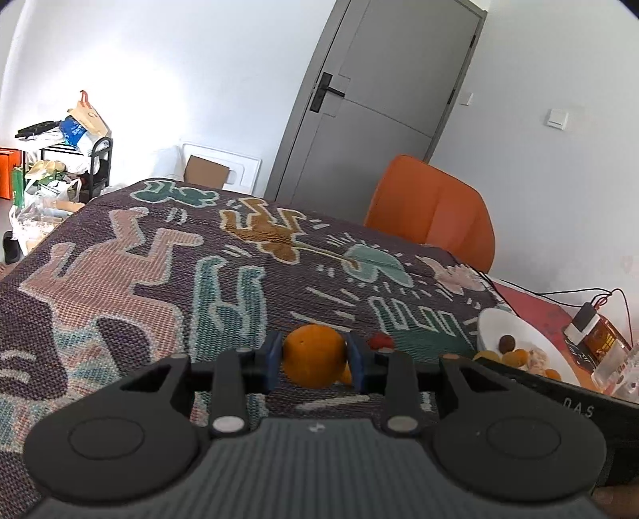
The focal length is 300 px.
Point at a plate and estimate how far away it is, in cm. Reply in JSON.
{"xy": [495, 323], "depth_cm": 34.7}
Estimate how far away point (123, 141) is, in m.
1.36
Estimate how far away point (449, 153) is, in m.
1.52
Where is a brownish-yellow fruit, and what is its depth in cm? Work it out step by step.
Pixel: (314, 353)
Edges: (313, 388), (315, 324)
Size in the image = √((315 − 313)² + (388 − 324)²) = 64 px
Real size ≈ 3.0 cm
Distance from the camera = focal length × real size / size in the image = 300 × 3.0 / 64 = 14.1 cm
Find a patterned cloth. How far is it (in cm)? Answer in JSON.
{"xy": [163, 267], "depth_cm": 26.0}
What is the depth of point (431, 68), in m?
1.39
